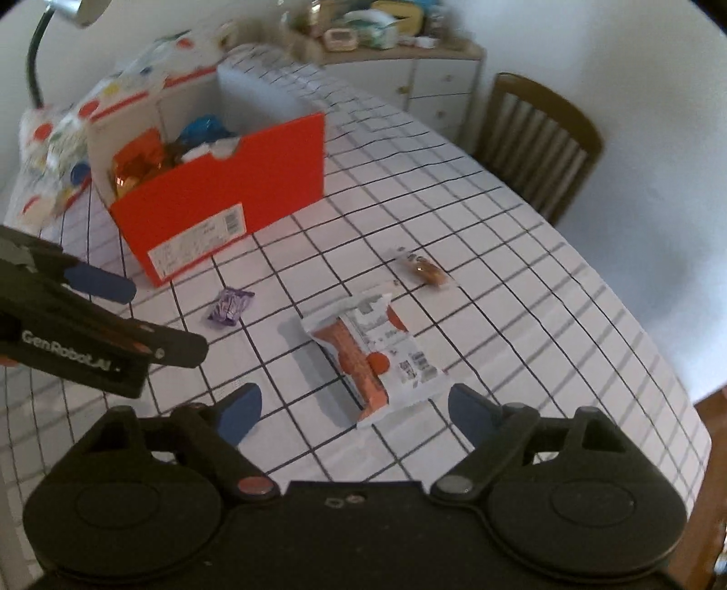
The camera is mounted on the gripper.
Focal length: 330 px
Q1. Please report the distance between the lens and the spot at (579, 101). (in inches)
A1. 25.3 inches

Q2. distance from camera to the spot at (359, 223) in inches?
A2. 13.1 inches

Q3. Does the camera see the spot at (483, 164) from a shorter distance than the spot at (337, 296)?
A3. no

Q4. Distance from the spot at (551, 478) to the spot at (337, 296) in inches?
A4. 9.5 inches

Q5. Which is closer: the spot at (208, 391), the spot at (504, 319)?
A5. the spot at (208, 391)

